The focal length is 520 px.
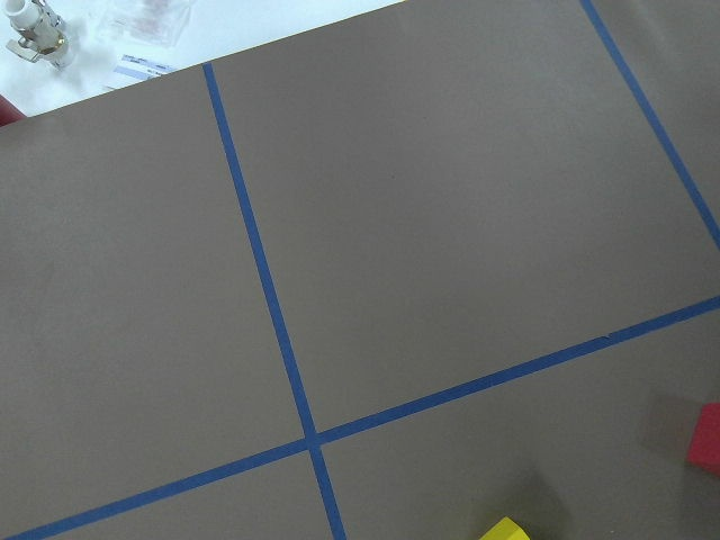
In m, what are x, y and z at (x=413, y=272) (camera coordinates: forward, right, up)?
(0.484, 0.049, 0.000)

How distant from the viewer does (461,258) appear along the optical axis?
0.48 m

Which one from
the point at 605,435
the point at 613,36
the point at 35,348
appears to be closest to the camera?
the point at 605,435

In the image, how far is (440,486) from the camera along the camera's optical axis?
435 mm

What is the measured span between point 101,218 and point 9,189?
0.352ft

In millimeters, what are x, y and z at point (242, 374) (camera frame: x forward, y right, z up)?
(468, -105, -91)

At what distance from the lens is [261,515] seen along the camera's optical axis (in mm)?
436

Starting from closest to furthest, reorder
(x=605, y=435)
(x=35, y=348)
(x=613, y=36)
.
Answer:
(x=605, y=435) < (x=35, y=348) < (x=613, y=36)

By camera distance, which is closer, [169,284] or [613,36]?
[169,284]

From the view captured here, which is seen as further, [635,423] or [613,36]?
[613,36]

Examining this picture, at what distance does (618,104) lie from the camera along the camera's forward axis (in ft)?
1.69

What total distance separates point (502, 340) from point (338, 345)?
0.15 metres

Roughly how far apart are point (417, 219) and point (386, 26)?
0.722 feet

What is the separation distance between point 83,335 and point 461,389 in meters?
0.35

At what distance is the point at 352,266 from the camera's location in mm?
489

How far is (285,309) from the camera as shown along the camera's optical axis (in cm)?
48.2

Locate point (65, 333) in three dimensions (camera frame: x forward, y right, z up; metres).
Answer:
(0.487, -0.275, -0.057)

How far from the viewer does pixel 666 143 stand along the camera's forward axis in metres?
0.50

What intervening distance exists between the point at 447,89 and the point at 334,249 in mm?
202

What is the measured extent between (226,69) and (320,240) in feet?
0.71

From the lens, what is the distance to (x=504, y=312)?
0.47 m

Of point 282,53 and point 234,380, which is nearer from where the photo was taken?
point 234,380

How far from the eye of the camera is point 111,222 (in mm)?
513
